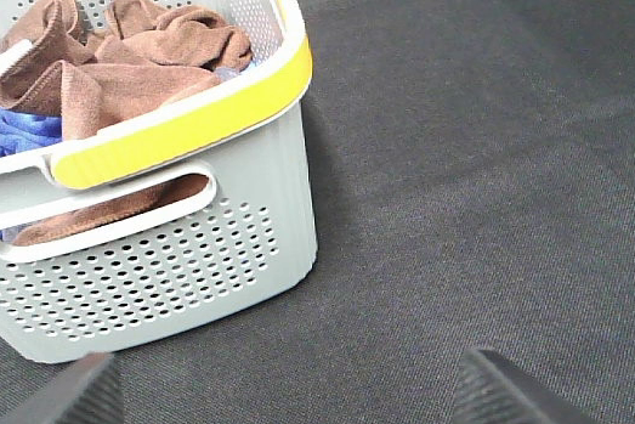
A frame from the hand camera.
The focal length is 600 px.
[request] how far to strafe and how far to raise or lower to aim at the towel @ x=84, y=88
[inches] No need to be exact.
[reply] left: 5; up: 1
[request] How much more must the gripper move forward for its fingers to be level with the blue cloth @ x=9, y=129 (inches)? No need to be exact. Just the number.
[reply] 15
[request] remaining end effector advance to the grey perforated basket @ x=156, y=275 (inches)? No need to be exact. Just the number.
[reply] 9
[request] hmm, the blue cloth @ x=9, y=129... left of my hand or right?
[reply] left
